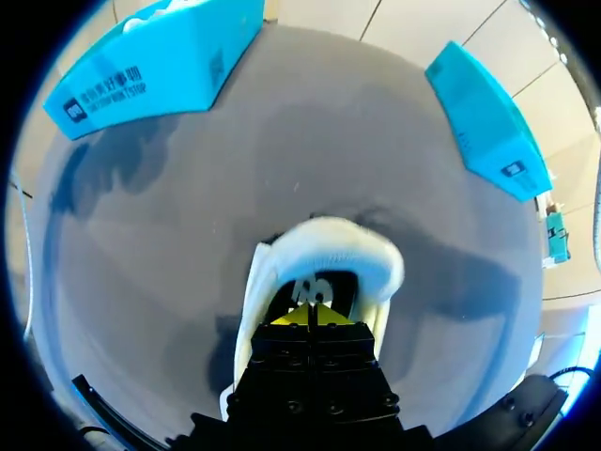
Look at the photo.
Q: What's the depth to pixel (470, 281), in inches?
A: I'd say 8.7 in.
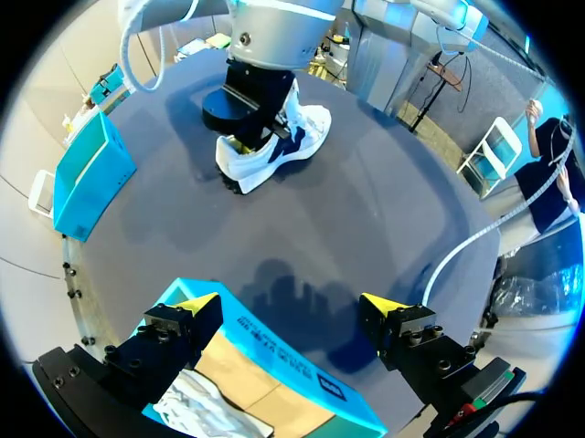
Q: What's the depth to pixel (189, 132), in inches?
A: I'd say 17.4 in.
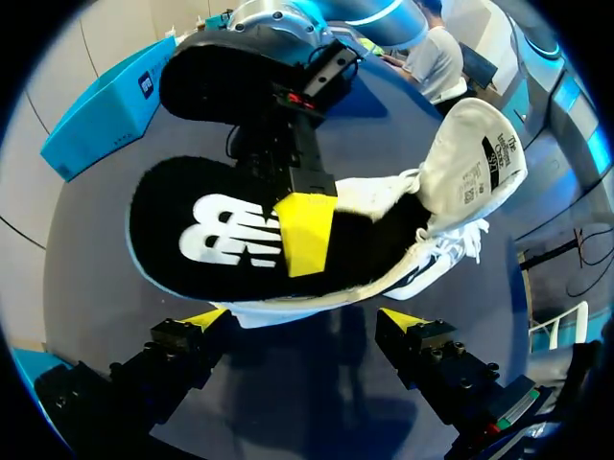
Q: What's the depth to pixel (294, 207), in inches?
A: I'd say 3.4 in.
